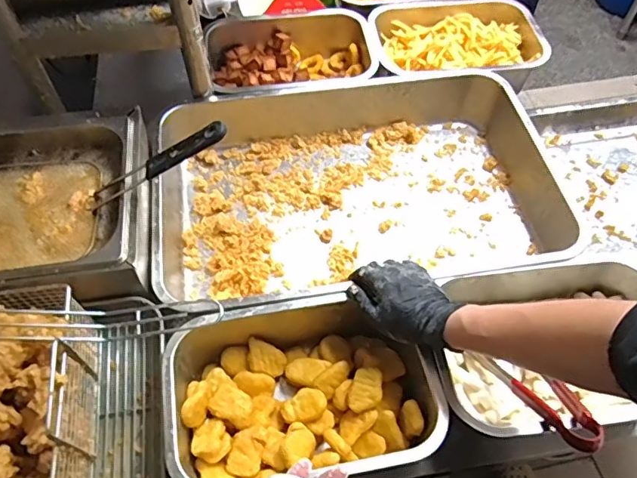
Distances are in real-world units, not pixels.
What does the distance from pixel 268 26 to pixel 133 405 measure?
75.6 centimetres

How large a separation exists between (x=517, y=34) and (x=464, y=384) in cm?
72.7

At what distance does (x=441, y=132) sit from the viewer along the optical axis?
3.239 feet

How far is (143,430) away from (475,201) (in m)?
0.613

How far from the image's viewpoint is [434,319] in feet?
1.990

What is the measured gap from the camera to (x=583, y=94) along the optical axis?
2.252 metres

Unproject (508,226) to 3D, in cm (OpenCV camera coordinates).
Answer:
(30.6, -2.1, 86.5)

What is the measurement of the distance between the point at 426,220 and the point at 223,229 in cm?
32.6

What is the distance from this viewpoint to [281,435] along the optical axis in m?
0.641

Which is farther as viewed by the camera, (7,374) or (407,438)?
(407,438)

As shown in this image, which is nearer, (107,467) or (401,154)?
(107,467)

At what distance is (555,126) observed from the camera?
1.034m

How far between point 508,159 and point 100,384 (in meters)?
0.722

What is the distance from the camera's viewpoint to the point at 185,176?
0.912 meters

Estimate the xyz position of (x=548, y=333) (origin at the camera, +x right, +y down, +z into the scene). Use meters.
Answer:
(0.200, 0.082, 0.467)

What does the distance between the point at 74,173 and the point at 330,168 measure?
1.340 ft

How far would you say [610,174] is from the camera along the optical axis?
1001mm

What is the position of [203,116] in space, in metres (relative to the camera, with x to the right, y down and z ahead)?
(-0.196, -0.208, 0.907)

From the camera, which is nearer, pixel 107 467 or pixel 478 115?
pixel 107 467

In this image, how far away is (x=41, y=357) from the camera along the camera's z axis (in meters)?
0.554

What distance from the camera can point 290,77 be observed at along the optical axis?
1.037m

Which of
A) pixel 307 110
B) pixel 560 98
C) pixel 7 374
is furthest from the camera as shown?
pixel 560 98

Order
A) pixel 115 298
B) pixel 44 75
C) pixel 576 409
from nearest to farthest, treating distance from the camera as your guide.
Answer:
pixel 576 409, pixel 115 298, pixel 44 75
